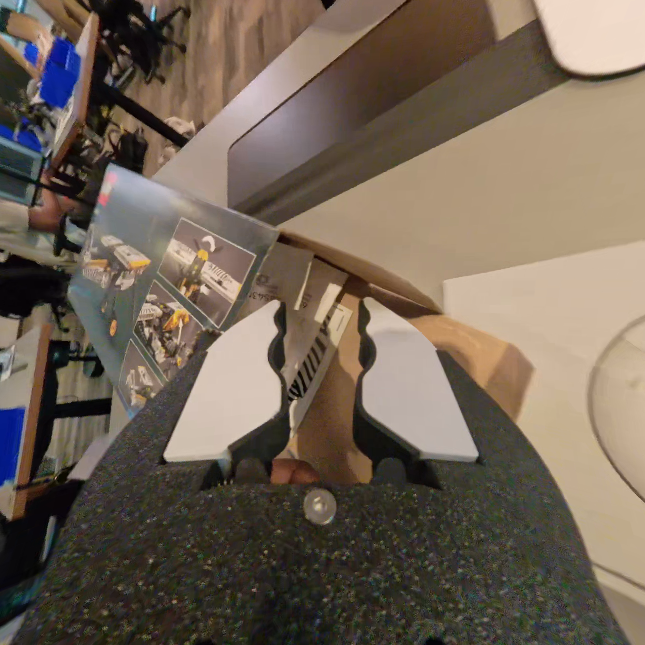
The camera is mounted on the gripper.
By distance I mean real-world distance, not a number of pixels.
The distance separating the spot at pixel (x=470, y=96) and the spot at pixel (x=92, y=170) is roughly 233.5 centimeters.
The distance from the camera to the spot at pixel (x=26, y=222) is 136.0 centimeters.
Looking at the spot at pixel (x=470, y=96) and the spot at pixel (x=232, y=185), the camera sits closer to the spot at pixel (x=470, y=96).
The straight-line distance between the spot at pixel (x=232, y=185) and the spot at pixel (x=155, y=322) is 21.1 centimeters.
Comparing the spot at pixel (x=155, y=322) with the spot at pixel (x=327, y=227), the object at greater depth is the spot at pixel (x=327, y=227).
